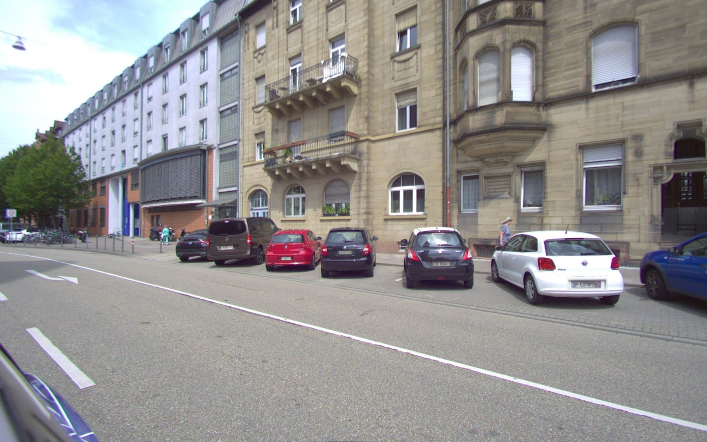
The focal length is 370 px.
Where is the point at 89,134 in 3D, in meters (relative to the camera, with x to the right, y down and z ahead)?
(-35.18, -11.30, 50.05)

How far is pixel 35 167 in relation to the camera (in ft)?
149

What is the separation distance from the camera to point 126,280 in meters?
11.0

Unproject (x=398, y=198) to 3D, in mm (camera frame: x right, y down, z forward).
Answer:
(2410, -992, 17561)

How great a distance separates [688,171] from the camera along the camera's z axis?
10.5 meters

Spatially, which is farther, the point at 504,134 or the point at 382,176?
the point at 382,176

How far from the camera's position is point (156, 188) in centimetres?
3220

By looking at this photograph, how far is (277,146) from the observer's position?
20.1 m

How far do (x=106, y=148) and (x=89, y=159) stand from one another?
714 cm

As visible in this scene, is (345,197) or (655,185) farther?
(345,197)

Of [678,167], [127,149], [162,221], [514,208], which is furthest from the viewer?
[127,149]

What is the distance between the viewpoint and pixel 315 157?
19753 mm

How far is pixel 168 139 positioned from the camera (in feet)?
109

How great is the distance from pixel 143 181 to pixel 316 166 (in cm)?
2435

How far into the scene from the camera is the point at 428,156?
15680 mm

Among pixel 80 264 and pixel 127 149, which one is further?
pixel 127 149

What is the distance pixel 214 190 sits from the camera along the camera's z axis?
1089 inches

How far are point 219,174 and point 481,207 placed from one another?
20468 mm

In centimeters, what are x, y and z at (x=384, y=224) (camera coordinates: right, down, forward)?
(170, 22, 1716)

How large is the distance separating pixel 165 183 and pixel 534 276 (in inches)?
1211

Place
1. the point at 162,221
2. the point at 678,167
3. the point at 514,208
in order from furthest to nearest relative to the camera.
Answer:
the point at 162,221 → the point at 514,208 → the point at 678,167

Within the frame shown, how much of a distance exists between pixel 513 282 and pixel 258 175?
18.5 m

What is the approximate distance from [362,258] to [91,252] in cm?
2218
